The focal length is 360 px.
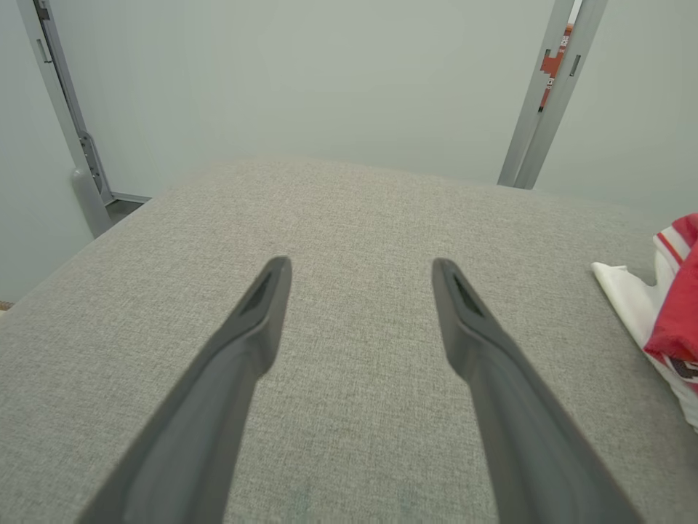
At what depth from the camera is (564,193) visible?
736 mm

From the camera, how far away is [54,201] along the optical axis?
0.62m

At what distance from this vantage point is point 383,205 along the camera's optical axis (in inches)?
14.25

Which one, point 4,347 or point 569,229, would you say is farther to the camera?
point 569,229

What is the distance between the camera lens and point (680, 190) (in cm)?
68.5

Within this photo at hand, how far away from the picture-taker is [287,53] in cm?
66.2

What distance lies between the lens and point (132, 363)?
0.21 metres

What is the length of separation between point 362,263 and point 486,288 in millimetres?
97

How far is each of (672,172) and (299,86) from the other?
755mm

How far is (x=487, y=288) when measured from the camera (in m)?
0.27

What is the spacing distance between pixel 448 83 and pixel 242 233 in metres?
0.54

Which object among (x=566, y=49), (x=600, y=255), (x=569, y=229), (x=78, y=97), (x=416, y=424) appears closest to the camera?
(x=416, y=424)

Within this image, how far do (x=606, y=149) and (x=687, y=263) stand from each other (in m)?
0.59

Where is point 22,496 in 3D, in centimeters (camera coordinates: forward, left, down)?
(15.8, 15.1, 10.9)

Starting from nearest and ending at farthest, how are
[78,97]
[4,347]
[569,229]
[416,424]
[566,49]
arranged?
[416,424] < [4,347] < [569,229] < [566,49] < [78,97]

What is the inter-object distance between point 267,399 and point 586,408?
0.587 ft

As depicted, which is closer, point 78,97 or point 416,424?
point 416,424

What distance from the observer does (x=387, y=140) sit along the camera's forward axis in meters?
0.73

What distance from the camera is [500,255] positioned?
30.2cm

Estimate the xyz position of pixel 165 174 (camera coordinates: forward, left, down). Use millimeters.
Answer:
(862, 452, -216)

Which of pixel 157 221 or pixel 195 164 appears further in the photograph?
pixel 195 164

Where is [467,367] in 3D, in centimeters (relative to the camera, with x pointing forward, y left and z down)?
(7.9, -2.6, 2.3)

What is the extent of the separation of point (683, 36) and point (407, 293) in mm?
702
